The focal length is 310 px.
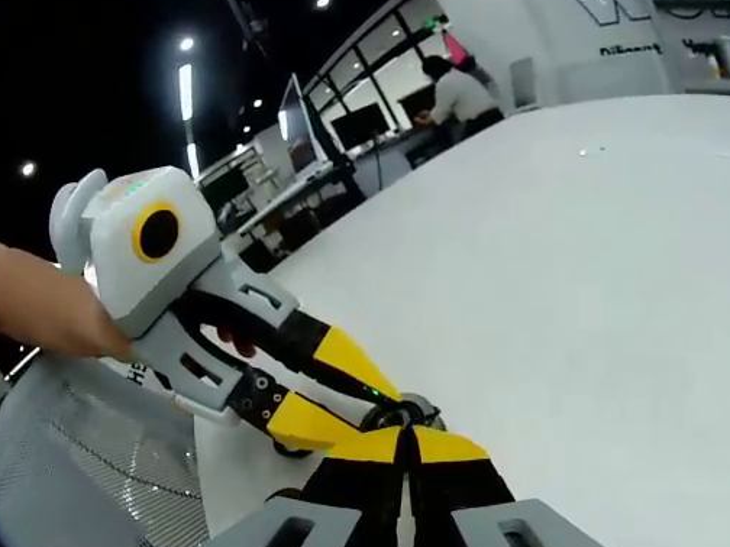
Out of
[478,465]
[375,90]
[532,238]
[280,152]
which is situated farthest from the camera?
[280,152]

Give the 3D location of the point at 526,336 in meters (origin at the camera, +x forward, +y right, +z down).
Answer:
(0.158, 0.093, 0.037)

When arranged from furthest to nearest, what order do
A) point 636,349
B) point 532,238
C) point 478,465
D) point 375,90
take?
point 375,90
point 532,238
point 636,349
point 478,465

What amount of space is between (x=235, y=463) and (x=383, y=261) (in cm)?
26.1

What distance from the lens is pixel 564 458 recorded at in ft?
0.30

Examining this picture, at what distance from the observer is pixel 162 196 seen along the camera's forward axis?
112mm

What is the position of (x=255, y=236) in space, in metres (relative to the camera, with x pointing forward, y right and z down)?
(3.565, -1.343, -0.444)

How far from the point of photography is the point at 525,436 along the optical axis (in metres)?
0.11

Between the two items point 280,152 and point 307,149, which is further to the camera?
point 280,152

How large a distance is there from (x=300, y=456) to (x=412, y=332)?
11.8 centimetres

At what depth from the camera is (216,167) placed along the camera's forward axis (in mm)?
4607

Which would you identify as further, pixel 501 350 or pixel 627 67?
pixel 627 67

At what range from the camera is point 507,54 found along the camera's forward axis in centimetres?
168.5

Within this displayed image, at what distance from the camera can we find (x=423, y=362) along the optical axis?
18.7 cm

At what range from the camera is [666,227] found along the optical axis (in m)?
0.15

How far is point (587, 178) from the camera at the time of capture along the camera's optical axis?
10.74 inches

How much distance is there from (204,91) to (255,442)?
3885mm

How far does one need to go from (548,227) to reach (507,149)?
368 millimetres

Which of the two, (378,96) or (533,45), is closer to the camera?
(533,45)

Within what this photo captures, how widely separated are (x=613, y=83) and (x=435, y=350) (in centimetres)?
113.7

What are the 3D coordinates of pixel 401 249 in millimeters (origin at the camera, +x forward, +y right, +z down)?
(354, 43, -28)

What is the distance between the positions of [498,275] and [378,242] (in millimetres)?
217

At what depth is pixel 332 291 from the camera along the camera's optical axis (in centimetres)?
35.6
